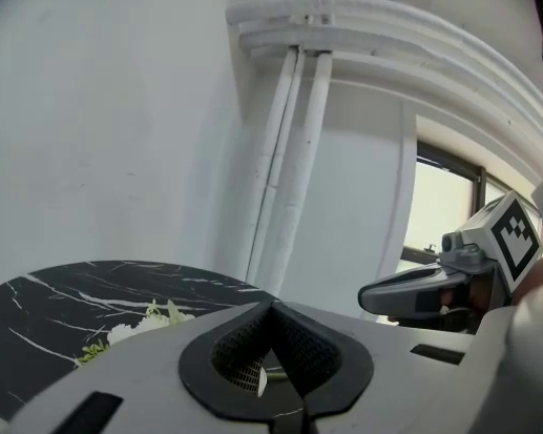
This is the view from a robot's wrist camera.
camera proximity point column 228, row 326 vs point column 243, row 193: point column 228, row 326
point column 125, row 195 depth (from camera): 412 mm
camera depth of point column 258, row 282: 746 mm
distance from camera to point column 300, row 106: 723 mm
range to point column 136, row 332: 134 mm
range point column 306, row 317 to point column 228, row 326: 43 mm
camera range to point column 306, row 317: 79 mm
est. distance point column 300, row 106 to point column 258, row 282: 913 mm
